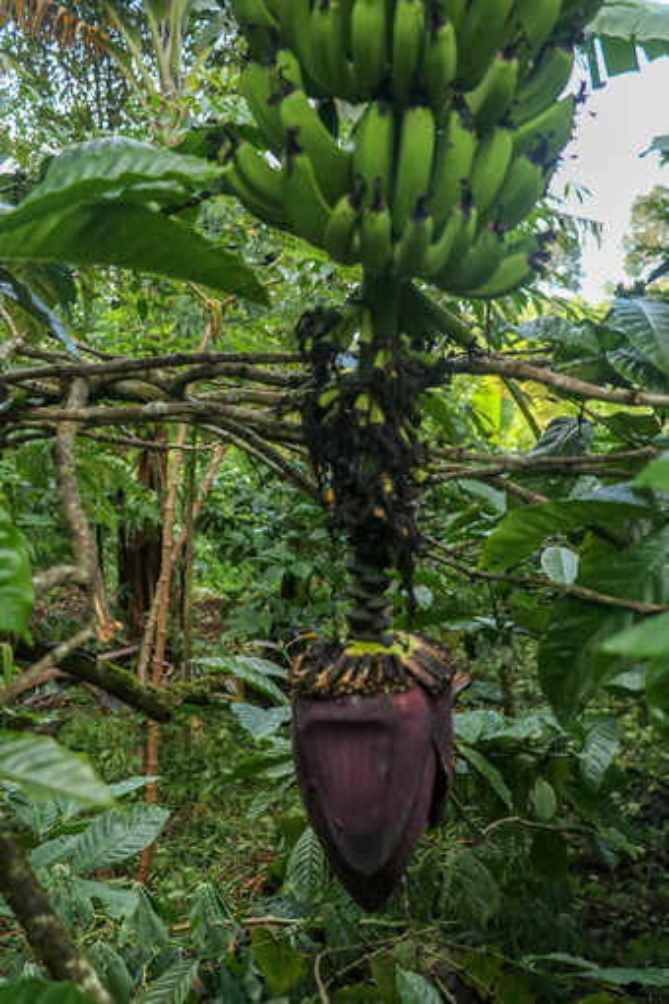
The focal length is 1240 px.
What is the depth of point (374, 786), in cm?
115.0
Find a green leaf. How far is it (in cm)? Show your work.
Position in the image: (115, 176)
Endpoints: (12, 213), (221, 168)
Span in the image = √((221 - 12)² + (213 - 168)²) = 214 px
Real span ≈ 18.7 cm
Depth = focal length × real span / span in the image = 1240 × 18.7 / 214 = 108.4 cm
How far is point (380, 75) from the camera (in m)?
1.227
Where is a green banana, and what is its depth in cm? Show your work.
Position in the image: (451, 162)
Endpoints: (437, 231), (461, 107)
Span in the image = √((461 - 437)² + (231 - 107)²) = 126 px
Real span ≈ 12.6 cm
Depth = focal length × real span / span in the image = 1240 × 12.6 / 126 = 124.0 cm
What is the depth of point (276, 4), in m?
1.280
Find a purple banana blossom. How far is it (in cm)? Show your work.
Position in the image: (372, 780)
Endpoints: (363, 906), (380, 693)
Span in the image = √((380 - 363)² + (906 - 693)²) = 214 px
Real span ≈ 20.1 cm
Depth = focal length × real span / span in the image = 1240 × 20.1 / 214 = 116.5 cm
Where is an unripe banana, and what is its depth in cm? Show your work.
Position in the image: (414, 162)
Endpoints: (400, 233), (424, 105)
Span in the image = √((424 - 400)² + (233 - 105)²) = 130 px
Real span ≈ 12.7 cm
Depth = focal length × real span / span in the image = 1240 × 12.7 / 130 = 121.1 cm
